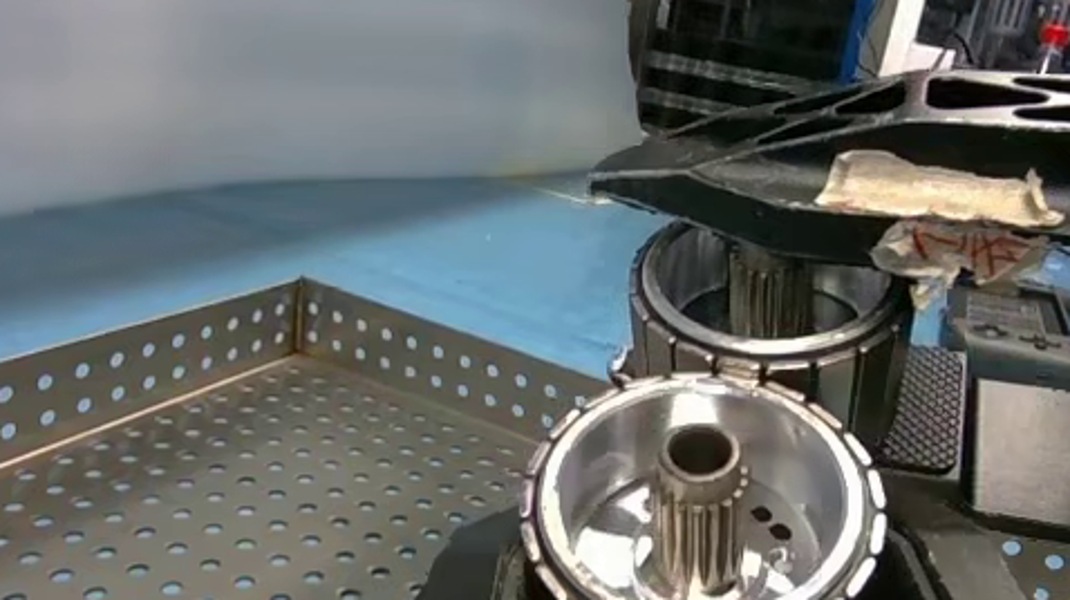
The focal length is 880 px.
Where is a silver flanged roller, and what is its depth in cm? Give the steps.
Location: (704, 513)
Edge pixels: (536, 576), (878, 551)
Size in the image = √((878 − 536)² + (576 − 551)²) = 343 px
Physical size ≈ 3.1 cm
Distance = focal length × physical size ÷ size in the image = 880 × 3.1 ÷ 343 = 8.0 cm
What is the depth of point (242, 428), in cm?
38.3
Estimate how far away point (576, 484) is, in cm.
9.1
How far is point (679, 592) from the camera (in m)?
0.085
